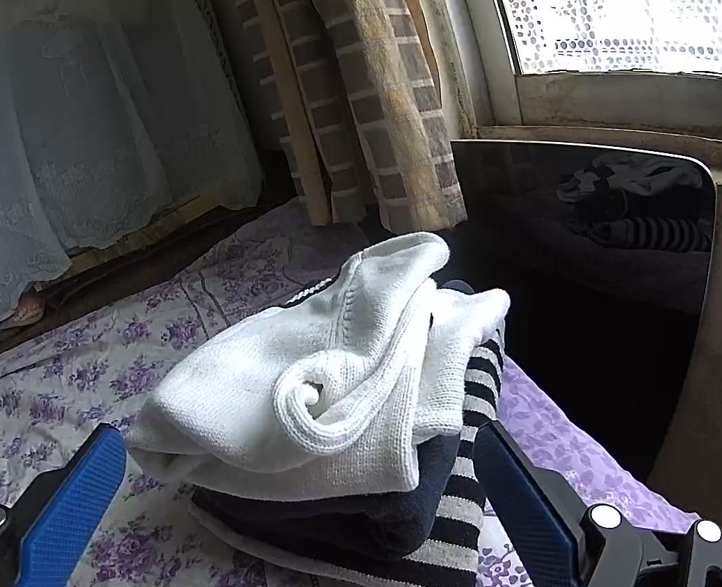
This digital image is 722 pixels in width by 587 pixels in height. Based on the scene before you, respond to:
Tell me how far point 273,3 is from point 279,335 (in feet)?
1.47

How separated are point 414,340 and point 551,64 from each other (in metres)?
0.53

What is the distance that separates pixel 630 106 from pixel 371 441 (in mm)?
518

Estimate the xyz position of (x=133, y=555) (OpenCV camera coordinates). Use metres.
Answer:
(-0.174, 0.210, 0.260)

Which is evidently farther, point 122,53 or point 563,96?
point 122,53

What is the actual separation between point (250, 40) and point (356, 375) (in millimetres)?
498

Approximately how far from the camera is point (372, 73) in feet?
1.31

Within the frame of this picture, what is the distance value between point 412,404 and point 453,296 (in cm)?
12.8

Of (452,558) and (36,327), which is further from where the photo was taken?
(36,327)

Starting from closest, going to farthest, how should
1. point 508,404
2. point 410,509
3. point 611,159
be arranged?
point 410,509
point 508,404
point 611,159

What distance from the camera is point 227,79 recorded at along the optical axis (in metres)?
0.79

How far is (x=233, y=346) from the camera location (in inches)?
10.19

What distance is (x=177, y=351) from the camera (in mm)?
536

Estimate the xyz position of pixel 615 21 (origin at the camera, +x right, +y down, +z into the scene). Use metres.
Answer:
(0.370, -0.373, 0.430)

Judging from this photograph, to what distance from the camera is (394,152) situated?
1.415ft

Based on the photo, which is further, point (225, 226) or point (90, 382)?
point (225, 226)

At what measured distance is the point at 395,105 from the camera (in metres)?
0.41

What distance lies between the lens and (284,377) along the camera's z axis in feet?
0.56

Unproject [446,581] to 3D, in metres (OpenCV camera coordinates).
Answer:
(0.054, 0.159, 0.198)

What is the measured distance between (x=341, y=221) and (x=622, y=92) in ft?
1.39

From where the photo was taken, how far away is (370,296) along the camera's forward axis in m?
0.24

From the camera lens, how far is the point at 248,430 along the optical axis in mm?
178

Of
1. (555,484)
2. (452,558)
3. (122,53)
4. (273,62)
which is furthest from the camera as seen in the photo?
(122,53)
